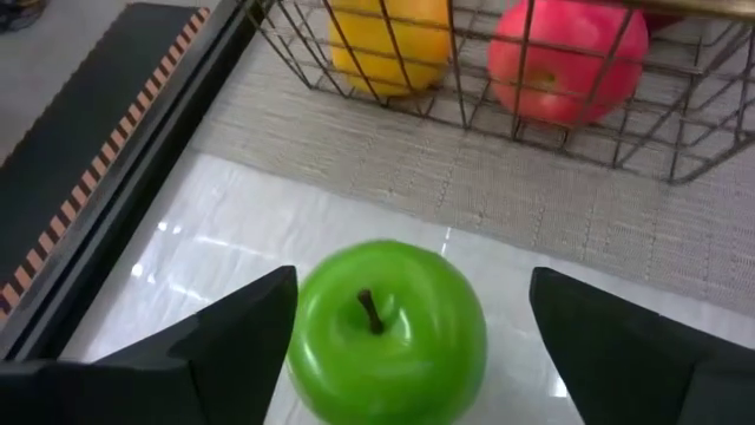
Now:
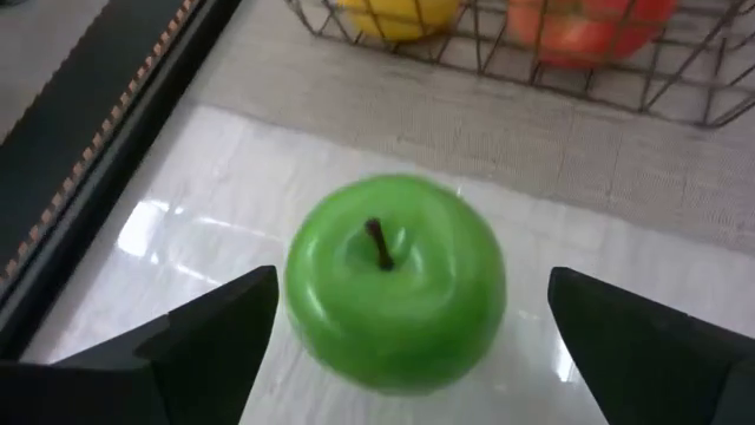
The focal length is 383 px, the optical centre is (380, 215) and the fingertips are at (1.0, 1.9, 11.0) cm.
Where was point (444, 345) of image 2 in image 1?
[429, 404]
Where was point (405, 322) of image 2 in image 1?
[393, 383]
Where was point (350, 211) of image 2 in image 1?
[345, 277]
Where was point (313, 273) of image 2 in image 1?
[311, 335]
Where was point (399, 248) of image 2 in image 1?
[388, 313]
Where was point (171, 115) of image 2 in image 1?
[176, 162]
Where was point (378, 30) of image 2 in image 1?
[368, 87]
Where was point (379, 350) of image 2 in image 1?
[369, 409]
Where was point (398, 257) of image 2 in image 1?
[387, 321]
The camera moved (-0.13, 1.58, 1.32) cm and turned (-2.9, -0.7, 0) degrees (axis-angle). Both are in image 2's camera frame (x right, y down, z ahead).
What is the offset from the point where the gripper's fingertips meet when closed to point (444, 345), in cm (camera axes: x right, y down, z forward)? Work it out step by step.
Same point in image 1: (429, 404)
Lens distortion: small
Corrected for the turn = (429, 404) rotated by (2.9, 0.7, 0) degrees = (433, 381)
Shift in y = 381 - 345 = 36 px
Pixels from centre = 381 - 215 = 166 px
Depth = (focal length · move down - pixels from centre · move ahead) / shift = (383 · 1.58 - 166 · 1.32) / 36 = (605.14 - 219.12) / 36 = 386.02 / 36 = 10.7 cm
Right of the camera = (x - centre x) · depth / focal length = (444 - 380) · 10.7 / 383 = 1.8 cm
Down from the camera = (y - centre y) · depth / focal length = (345 - 215) · 10.7 / 383 = 3.6 cm
From the fingertips = (right, down, depth) - fingertips = (1.8, 3.6, 10.7) - (1.0, 1.9, 11.0) = (0.8, 1.7, -0.3) cm
Between the fingers? maybe
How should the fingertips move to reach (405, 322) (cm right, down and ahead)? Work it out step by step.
Same point in image 1: (393, 383)
Lens distortion: small
Corrected for the turn = (393, 383) rotated by (2.9, 0.7, 0) degrees = (397, 360)
Shift in y = 360 - 322 = 38 px
Pixels from centre = 360 - 215 = 145 px
Depth = (focal length · move down - pixels from centre · move ahead) / shift = (383 · 1.58 - 145 · 1.32) / 38 = (605.14 - 191.4) / 38 = 413.74 / 38 = 10.9 cm
Right of the camera = (x - centre x) · depth / focal length = (405 - 380) · 10.9 / 383 = 0.7 cm
Down from the camera = (y - centre y) · depth / focal length = (322 - 215) · 10.9 / 383 = 3.0 cm
From the fingertips = (right, down, depth) - fingertips = (0.7, 3.0, 10.9) - (1.0, 1.9, 11.0) = (-0.3, 1.1, -0.1) cm
Between the fingers? maybe
